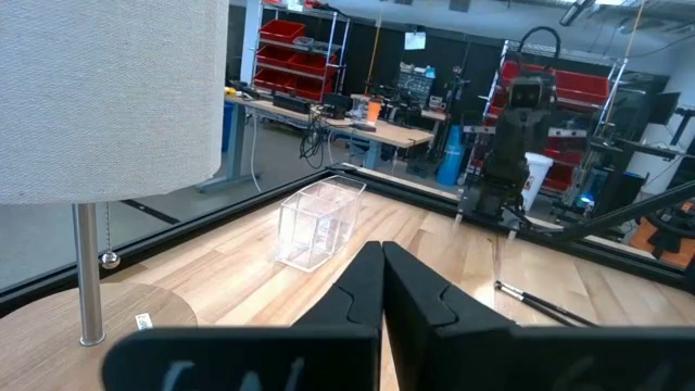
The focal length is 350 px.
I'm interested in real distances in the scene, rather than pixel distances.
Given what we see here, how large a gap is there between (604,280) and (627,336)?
0.693 m

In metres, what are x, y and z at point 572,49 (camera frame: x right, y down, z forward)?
(2.448, -1.646, 3.831)

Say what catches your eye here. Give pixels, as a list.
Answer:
- clear plastic box (316, 222)

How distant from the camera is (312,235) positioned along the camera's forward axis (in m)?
0.463

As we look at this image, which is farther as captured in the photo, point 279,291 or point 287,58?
point 287,58

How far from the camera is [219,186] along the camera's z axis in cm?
286.1

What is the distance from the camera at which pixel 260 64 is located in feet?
14.997

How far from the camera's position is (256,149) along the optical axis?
3651mm

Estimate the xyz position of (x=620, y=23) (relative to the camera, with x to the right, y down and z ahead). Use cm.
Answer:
(283.6, -184.3, 365.2)

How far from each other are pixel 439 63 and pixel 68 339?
4343mm

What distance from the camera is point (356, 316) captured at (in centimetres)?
6.2

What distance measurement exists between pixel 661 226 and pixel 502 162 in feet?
8.640

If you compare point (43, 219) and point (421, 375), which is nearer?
point (421, 375)

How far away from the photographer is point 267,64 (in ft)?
14.880

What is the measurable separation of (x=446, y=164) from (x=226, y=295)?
3454 millimetres

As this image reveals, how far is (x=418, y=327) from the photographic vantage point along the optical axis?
0.067 meters

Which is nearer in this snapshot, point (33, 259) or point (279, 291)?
point (279, 291)

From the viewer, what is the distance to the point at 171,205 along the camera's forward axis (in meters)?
2.434
